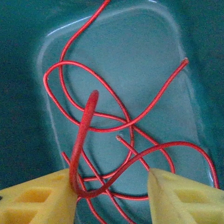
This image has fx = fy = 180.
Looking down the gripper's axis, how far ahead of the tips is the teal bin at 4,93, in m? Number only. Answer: 0.063
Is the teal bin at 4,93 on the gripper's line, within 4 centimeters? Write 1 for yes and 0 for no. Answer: 0
